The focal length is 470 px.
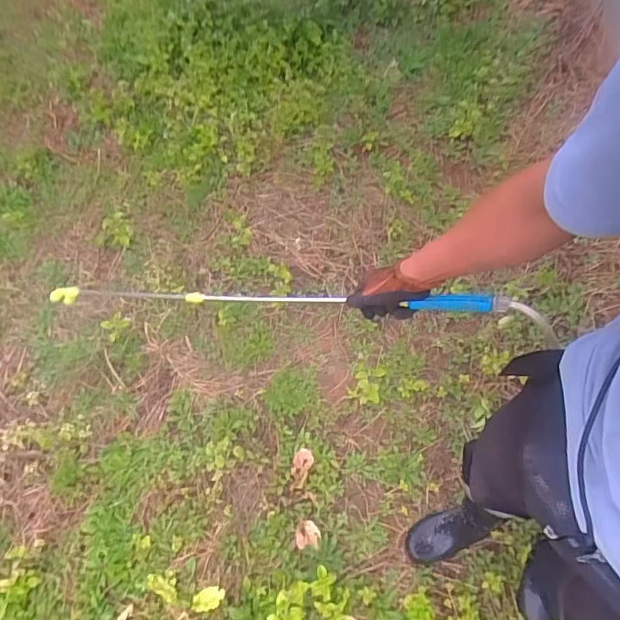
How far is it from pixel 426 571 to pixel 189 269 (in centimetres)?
106.4

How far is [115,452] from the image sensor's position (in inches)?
48.37

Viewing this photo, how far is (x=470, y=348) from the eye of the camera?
4.720ft

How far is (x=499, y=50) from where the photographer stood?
2055mm

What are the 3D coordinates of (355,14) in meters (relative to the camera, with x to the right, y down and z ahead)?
(0.206, -1.335, 2.146)

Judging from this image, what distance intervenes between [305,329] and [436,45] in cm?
156.2

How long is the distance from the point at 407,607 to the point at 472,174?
147.7 cm

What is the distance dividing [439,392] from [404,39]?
159.3 cm

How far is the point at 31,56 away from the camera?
219.1 centimetres

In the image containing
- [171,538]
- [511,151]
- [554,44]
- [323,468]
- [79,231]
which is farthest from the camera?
[554,44]

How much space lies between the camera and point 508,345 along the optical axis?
1.44 meters

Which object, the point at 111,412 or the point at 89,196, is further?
the point at 89,196

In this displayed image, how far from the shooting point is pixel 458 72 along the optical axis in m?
2.07

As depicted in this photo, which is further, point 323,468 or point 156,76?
point 156,76

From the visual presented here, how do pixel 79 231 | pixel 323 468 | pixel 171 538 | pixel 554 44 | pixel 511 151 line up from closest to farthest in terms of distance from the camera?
pixel 171 538 < pixel 323 468 < pixel 79 231 < pixel 511 151 < pixel 554 44

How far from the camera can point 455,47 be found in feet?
7.08

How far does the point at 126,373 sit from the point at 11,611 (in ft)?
1.88

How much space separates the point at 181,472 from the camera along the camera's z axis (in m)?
1.20

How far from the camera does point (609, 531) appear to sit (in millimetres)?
436

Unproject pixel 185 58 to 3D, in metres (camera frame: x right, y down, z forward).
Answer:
(-0.491, -0.994, 1.877)

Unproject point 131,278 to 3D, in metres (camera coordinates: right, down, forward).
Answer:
(-0.558, -0.097, 1.483)

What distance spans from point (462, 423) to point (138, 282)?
3.402 ft

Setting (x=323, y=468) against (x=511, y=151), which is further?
(x=511, y=151)
